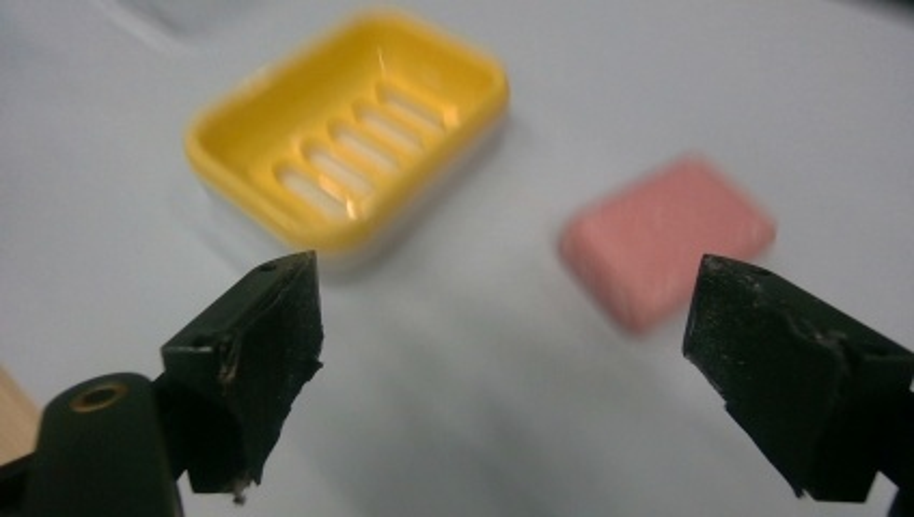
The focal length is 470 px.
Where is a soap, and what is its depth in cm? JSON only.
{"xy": [665, 238], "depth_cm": 18.1}
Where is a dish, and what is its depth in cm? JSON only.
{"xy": [352, 130], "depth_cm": 22.8}
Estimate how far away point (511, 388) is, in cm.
17.7
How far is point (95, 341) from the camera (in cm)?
17.9
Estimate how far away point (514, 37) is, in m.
0.291
